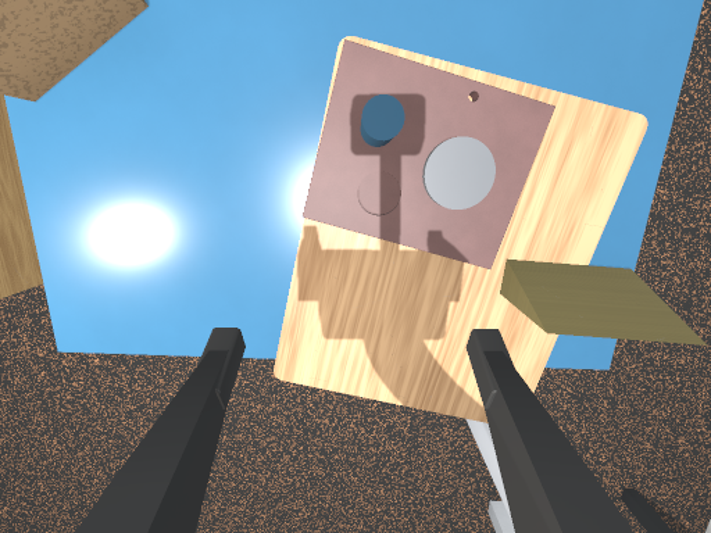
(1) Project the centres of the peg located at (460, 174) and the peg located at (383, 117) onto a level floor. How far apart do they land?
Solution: 6.7 cm.
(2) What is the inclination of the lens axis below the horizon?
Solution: 75 deg.
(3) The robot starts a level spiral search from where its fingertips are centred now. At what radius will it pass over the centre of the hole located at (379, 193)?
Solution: 4.7 cm.
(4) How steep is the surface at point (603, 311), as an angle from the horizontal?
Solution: 68 deg.
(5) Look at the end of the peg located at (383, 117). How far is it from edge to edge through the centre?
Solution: 2.4 cm.
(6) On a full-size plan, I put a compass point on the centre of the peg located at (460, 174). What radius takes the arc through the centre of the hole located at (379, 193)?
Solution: 5.9 cm.
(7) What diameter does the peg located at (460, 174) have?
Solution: 5.1 cm.
